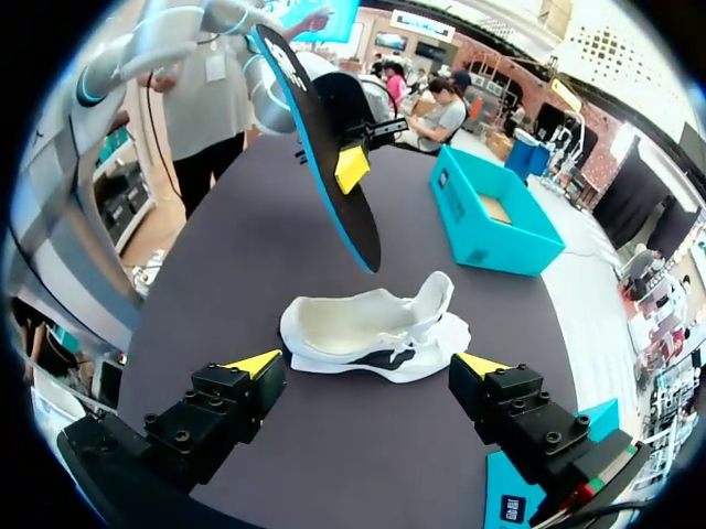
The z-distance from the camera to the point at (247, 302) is 35.2 cm.
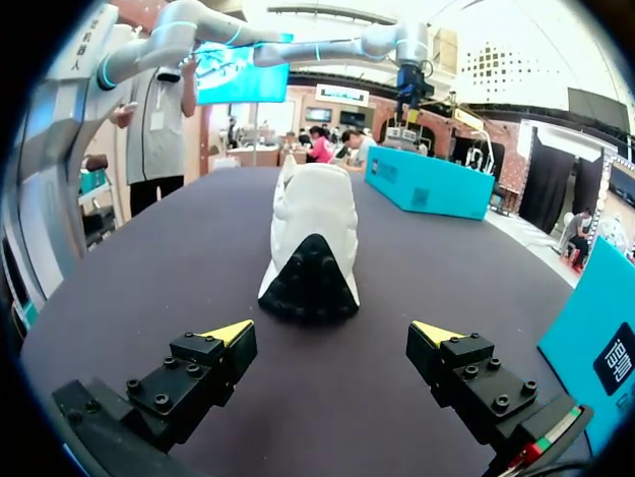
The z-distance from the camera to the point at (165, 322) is 14.6 cm.
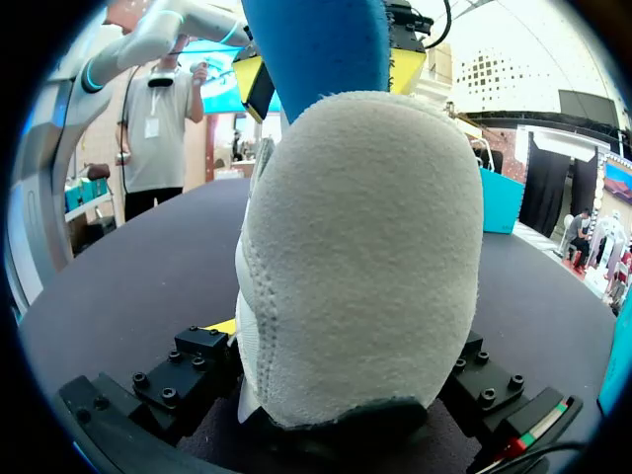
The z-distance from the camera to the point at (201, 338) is 6.5 cm.
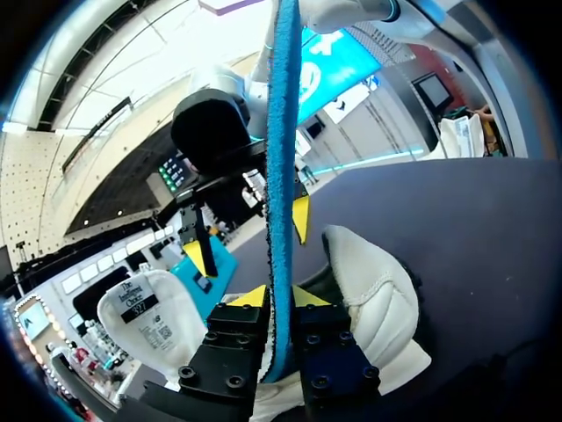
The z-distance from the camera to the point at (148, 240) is 565.8 cm.
